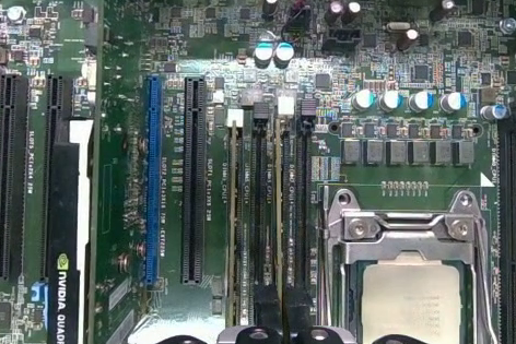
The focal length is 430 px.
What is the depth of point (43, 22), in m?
0.199
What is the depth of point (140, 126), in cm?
17.0
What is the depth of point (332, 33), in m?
0.192
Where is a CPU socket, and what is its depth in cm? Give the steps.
Position in the image: (409, 301)
Edge pixels: (321, 274), (487, 279)
Apparent size = sqrt((487 - 321)**2 + (279 - 274)**2) = 166 px
Real size ~ 7.4 cm
Depth = focal length * real size / apparent size = 430 * 7.4 / 166 = 19.2 cm
